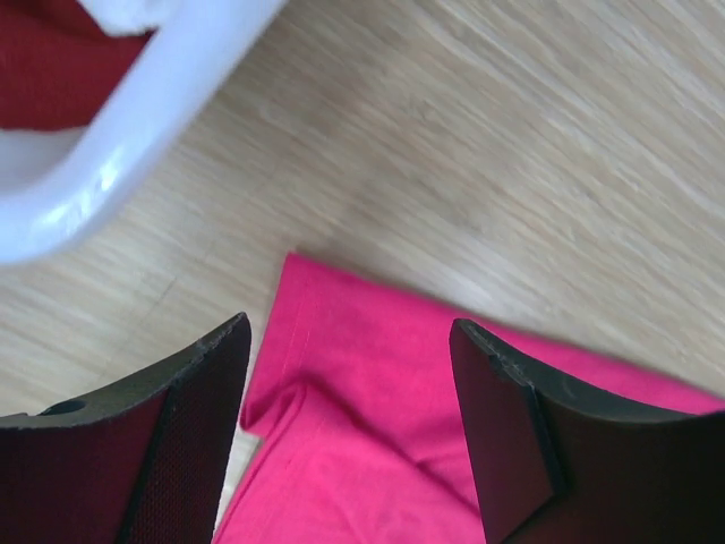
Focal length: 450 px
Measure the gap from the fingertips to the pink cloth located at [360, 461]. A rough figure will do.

About 5 in straight-line.

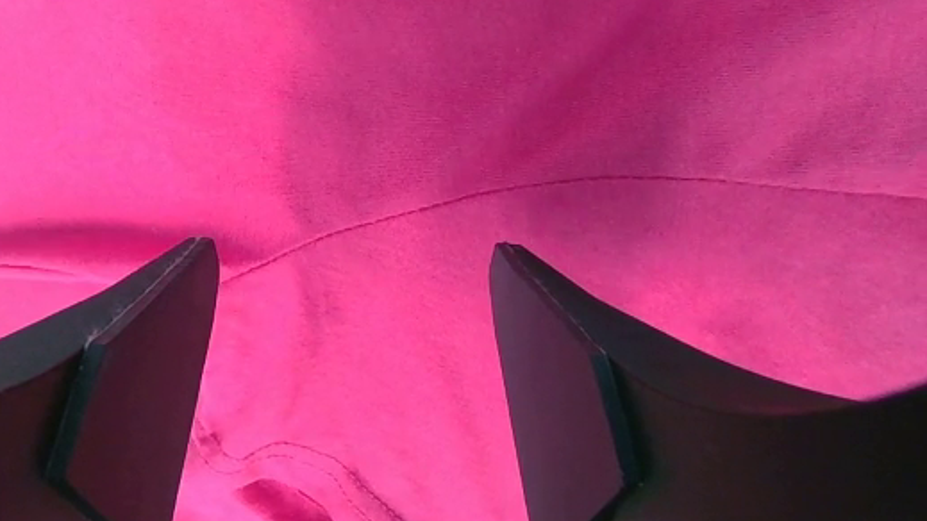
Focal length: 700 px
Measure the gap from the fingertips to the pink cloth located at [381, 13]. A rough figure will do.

About 2 in straight-line.

